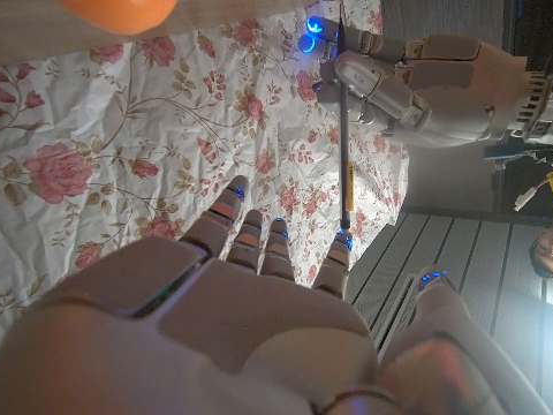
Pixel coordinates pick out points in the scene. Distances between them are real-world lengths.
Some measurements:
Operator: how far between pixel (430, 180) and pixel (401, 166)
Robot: approx. 112.9 cm
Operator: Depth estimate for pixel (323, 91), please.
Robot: approx. 19.0 cm
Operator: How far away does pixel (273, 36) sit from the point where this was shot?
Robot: approx. 68.4 cm
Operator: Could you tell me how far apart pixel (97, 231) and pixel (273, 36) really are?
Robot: approx. 57.3 cm
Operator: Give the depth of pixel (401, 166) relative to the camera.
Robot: approx. 114.4 cm
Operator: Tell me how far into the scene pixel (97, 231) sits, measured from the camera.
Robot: approx. 49.0 cm
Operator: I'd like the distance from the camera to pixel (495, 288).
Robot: approx. 136.3 cm
